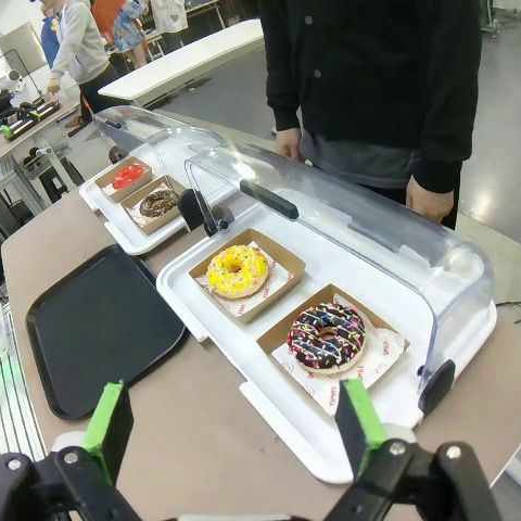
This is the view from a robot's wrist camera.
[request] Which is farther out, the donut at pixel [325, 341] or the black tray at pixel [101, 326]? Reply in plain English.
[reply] Farther: the black tray
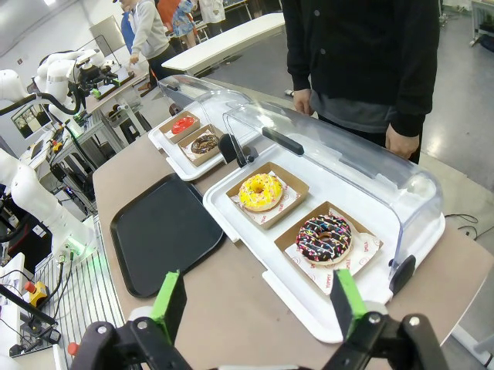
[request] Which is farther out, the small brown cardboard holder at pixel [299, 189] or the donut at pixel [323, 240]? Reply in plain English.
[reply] Farther: the small brown cardboard holder
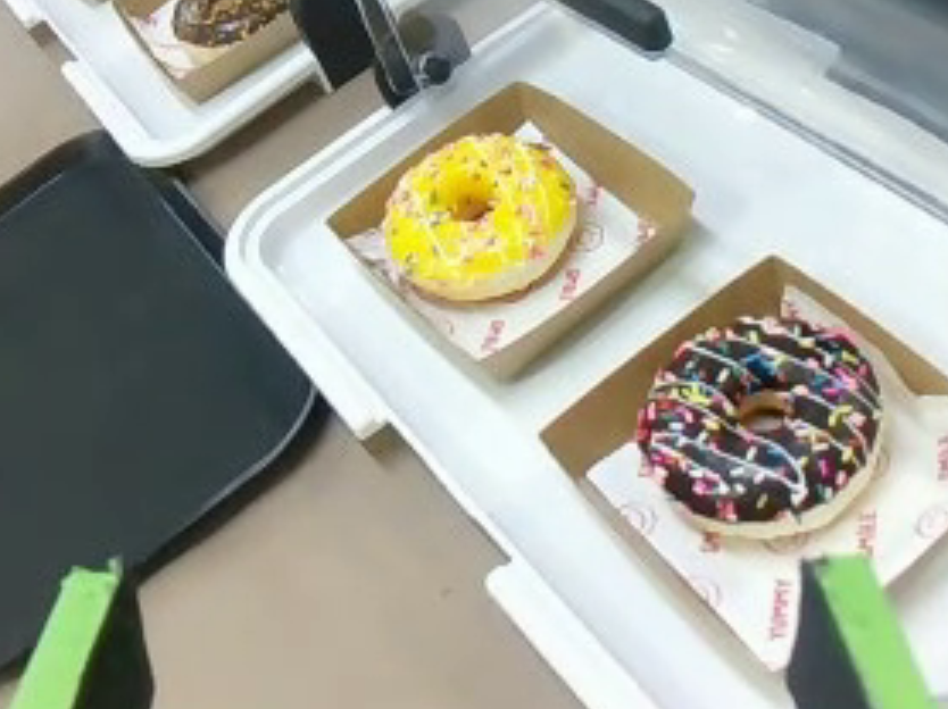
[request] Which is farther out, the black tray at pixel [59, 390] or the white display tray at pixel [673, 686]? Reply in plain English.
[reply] Farther: the black tray
